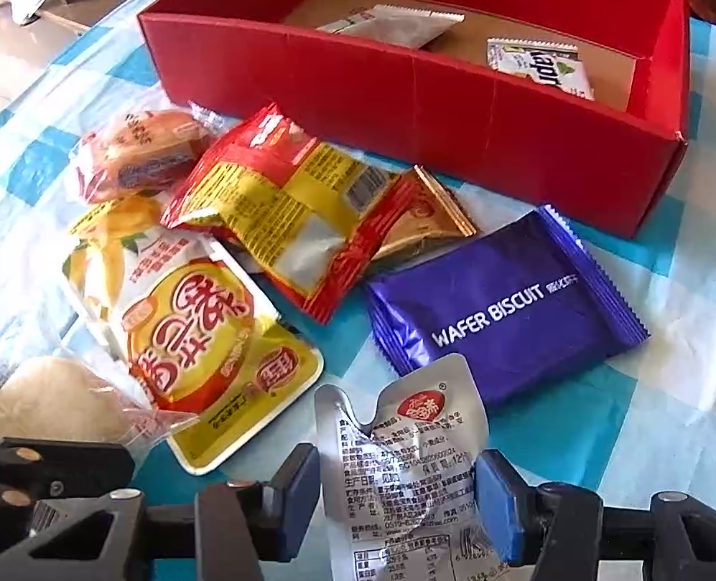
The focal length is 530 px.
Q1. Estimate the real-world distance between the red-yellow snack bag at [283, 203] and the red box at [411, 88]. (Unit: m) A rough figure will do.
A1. 0.08 m

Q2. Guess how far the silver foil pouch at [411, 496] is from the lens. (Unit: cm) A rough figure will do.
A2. 13 cm

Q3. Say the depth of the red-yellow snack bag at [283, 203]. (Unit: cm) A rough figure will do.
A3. 22 cm

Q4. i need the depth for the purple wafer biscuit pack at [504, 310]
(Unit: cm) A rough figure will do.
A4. 21 cm

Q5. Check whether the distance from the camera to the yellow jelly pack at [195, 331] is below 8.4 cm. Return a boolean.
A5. false

